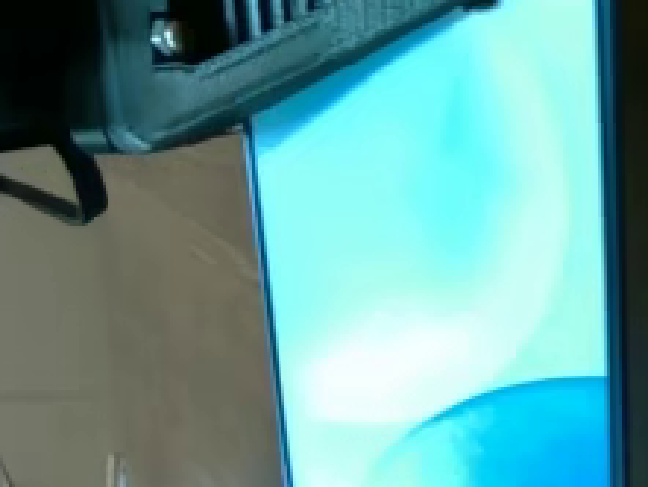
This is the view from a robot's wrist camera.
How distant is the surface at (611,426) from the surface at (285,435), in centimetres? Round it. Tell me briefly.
Best guess: 8 cm.
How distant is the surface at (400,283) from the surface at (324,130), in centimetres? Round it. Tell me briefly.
Best guess: 3 cm.
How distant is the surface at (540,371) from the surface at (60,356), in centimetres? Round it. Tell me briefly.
Best guess: 90 cm.
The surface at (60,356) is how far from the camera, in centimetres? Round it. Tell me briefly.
Around 101 cm.
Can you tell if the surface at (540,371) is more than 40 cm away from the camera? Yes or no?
No.
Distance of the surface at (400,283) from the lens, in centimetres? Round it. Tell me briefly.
Roughly 19 cm from the viewpoint.
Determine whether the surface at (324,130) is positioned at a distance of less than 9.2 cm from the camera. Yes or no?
No.
